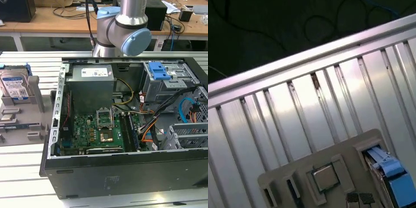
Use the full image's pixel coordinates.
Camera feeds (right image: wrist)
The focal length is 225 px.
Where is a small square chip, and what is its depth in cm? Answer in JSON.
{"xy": [325, 177], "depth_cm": 34.2}
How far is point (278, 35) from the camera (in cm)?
117.9
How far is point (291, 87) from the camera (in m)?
0.36
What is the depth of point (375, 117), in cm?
36.5
